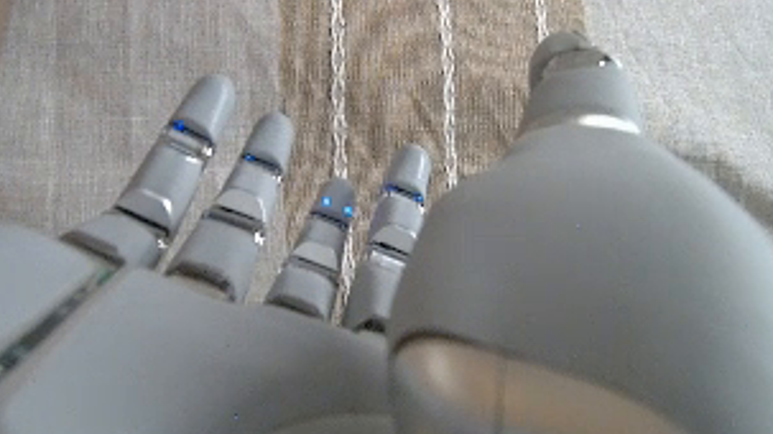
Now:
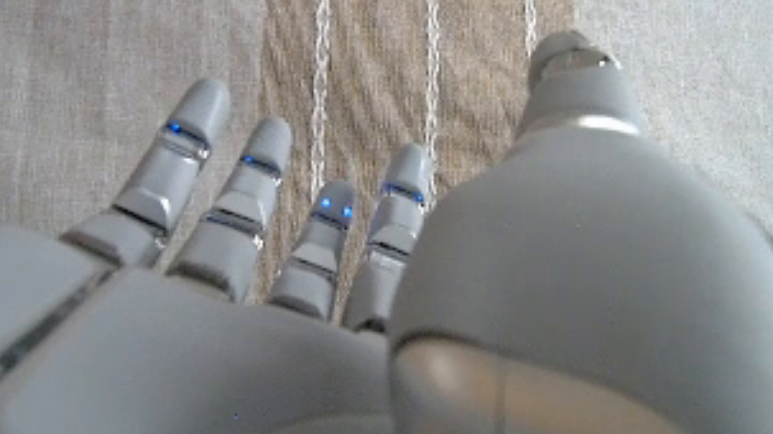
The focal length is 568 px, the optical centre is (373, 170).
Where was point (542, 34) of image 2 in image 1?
[550, 28]
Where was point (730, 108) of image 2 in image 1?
[746, 86]
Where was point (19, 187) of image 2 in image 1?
[52, 215]
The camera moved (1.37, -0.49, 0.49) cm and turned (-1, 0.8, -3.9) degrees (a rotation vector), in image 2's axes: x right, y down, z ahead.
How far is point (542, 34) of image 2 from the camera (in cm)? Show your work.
In image 1: (550, 28)
Lens distortion: small, but non-square pixels can throw off triangulation
Depth by eye: about 58.5 cm
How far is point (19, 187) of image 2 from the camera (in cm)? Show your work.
In image 1: (52, 215)
Lens distortion: small
Without the rotation = (52, 215) rotated by (1, -0.8, 3.9) degrees = (40, 183)
Parallax in x = 40 - 19 = 21 px
Pixels from centre = 40 - 373 = -333 px
Depth = (focal length * move right - pixels from centre * move ahead) / parallax = (568 * 1.37 - (-333) * 0.49) / 21 = (778.16 - (-163.17)) / 21 = 941.33 / 21 = 44.8 cm
